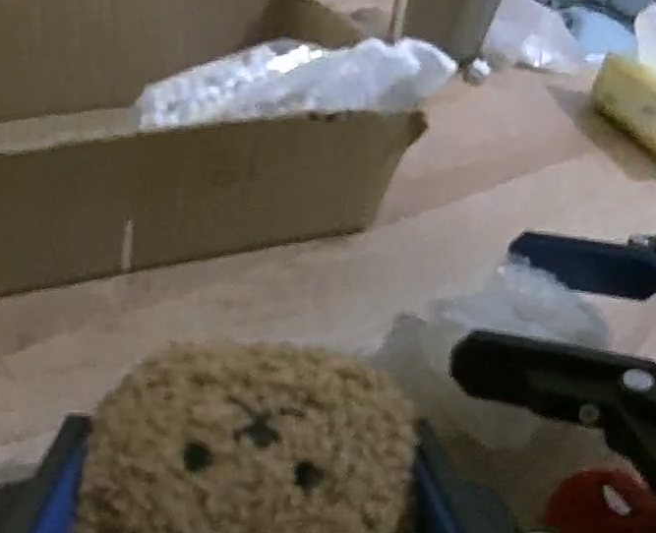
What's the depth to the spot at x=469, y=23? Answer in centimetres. 40.8 cm.
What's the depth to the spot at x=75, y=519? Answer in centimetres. 9.1 cm.
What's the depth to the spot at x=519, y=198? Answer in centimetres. 31.8 cm.
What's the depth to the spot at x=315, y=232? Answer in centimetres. 24.6 cm.
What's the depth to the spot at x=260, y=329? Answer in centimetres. 21.0 cm.
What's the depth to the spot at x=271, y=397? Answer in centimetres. 10.2 cm.
